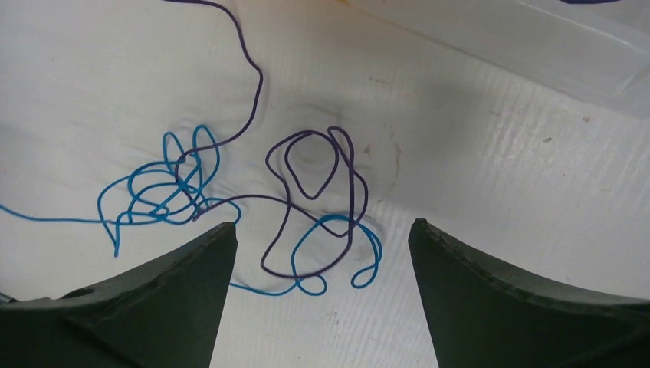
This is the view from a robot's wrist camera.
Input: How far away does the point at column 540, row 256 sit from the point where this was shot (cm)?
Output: Around 17.2 cm.
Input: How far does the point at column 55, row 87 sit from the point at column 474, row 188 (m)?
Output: Roughly 0.280 m in a straight line.
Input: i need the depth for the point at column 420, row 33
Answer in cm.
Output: Approximately 15.8 cm.
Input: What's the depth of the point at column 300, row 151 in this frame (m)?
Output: Close to 0.193 m.
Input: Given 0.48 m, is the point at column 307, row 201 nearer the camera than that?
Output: Yes
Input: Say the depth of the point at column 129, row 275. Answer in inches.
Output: The camera is 3.4 in from the point at column 129, row 275.
